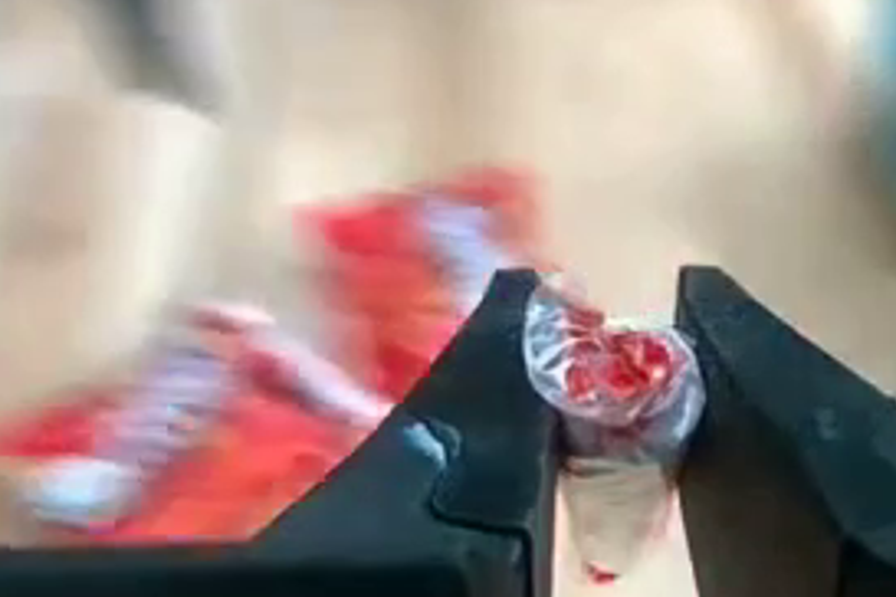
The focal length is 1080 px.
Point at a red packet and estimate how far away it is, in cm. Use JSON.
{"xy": [415, 247], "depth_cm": 31.6}
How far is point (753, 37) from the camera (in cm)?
43.8
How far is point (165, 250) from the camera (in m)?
0.324
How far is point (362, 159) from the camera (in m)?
0.362
